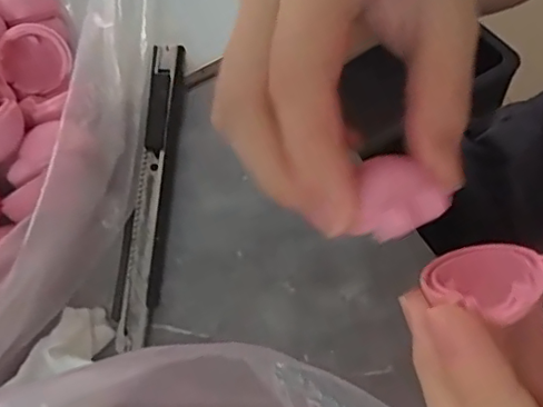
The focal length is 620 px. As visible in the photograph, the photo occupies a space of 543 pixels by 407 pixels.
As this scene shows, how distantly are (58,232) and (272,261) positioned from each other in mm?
77

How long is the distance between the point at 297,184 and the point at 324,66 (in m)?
0.03

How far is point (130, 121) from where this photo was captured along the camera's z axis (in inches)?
9.76

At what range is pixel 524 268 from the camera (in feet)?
0.52

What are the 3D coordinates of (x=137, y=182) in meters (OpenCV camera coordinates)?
(-0.052, -0.008, 0.241)

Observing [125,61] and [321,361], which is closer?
[321,361]

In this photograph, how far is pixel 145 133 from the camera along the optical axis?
250 mm

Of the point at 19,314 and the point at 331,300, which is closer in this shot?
the point at 19,314

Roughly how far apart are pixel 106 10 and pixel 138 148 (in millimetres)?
72

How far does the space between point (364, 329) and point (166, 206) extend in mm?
89

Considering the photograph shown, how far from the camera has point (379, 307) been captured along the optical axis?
0.735ft

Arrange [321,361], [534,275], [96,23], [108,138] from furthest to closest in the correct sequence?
[96,23] → [108,138] → [321,361] → [534,275]

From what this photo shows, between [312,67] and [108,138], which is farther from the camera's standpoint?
[108,138]

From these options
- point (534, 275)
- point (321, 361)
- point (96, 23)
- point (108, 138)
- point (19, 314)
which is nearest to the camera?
point (534, 275)

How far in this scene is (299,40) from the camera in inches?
6.71

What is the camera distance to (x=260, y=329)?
8.72 inches

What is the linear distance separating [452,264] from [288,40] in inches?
2.98

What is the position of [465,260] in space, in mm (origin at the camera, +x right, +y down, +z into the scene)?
(52, 15, 168)

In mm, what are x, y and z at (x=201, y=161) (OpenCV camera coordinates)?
(-29, -17, 255)

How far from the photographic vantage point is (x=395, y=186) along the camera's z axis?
166 millimetres

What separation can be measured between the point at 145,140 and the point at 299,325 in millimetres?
96

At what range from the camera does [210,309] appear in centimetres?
22.5

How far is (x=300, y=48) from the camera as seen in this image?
16.9 centimetres
